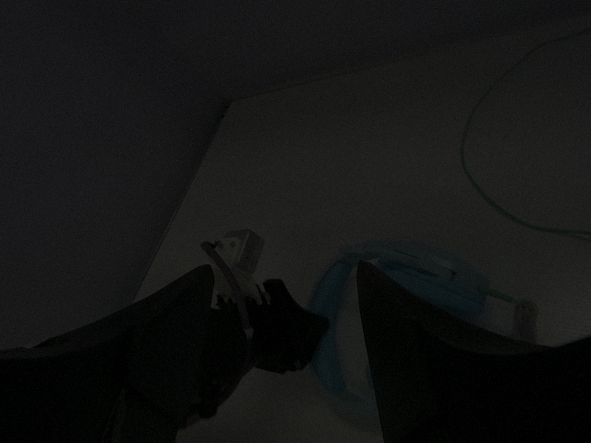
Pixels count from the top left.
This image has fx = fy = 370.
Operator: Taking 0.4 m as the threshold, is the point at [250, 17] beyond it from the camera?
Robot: yes
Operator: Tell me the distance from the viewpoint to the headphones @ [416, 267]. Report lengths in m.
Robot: 0.355 m
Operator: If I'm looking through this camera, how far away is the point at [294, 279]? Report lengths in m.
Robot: 0.543 m
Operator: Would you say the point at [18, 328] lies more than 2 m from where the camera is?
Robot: no
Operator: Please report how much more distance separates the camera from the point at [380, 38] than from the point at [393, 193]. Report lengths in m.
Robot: 0.124 m
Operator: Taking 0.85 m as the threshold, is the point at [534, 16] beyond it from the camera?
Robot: no
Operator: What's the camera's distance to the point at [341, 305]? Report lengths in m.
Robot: 0.479 m
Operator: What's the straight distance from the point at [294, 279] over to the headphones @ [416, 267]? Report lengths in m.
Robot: 0.227 m
